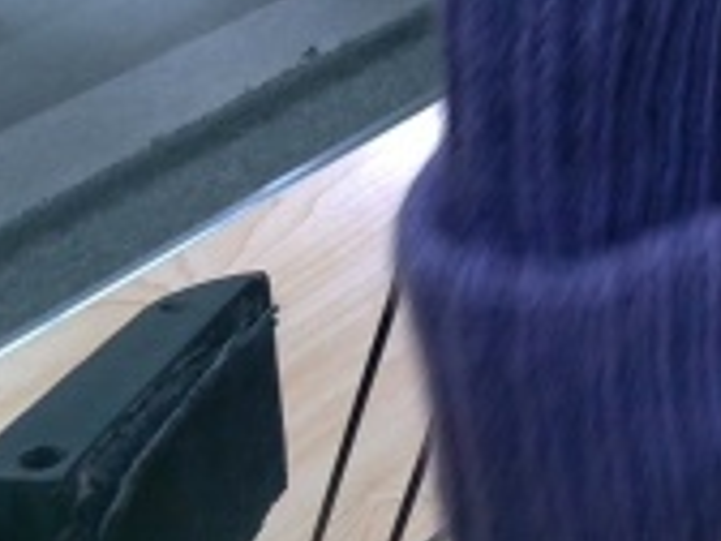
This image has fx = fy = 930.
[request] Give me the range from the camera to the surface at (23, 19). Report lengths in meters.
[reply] 1.79
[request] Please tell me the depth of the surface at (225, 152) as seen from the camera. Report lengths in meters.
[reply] 1.47
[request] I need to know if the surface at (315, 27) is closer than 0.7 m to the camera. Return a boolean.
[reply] false
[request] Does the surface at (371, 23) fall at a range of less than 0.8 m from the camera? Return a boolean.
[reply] false
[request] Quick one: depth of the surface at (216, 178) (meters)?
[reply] 1.43
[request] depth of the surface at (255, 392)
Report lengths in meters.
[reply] 0.10
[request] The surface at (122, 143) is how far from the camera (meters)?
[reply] 1.51
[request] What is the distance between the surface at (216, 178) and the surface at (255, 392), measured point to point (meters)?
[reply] 1.35
